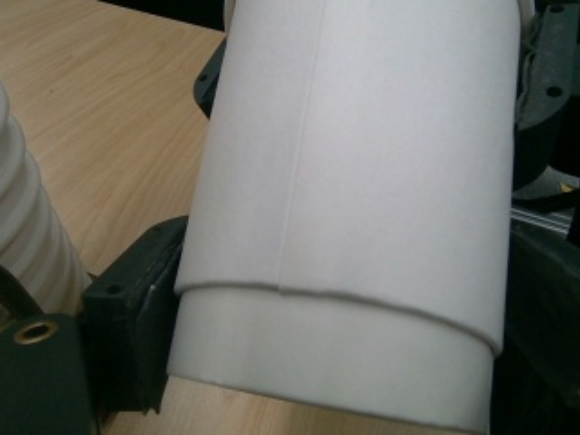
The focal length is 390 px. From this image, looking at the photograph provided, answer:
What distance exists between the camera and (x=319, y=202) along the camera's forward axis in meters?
0.060

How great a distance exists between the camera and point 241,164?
0.222ft

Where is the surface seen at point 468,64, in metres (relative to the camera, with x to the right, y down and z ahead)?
(0.031, -0.027, 0.067)

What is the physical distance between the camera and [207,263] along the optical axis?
0.067 metres

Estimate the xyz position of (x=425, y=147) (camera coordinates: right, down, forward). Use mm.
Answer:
(21, -11, 61)

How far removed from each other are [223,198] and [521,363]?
63 mm

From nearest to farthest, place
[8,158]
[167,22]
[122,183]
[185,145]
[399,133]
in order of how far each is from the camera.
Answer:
[399,133] → [8,158] → [122,183] → [185,145] → [167,22]

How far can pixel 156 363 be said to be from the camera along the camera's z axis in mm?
74

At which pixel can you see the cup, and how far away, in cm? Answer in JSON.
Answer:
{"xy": [343, 225], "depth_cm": 5.9}

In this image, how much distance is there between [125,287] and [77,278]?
9.9 cm

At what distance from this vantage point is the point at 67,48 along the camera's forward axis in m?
0.405

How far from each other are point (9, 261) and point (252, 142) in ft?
0.292

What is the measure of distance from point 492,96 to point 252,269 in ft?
0.171

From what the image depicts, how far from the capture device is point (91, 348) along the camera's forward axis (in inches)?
2.70

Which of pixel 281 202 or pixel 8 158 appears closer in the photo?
pixel 281 202

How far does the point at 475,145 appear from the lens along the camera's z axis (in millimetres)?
65

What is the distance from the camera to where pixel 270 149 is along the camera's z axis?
6.5 cm

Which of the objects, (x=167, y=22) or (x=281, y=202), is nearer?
(x=281, y=202)
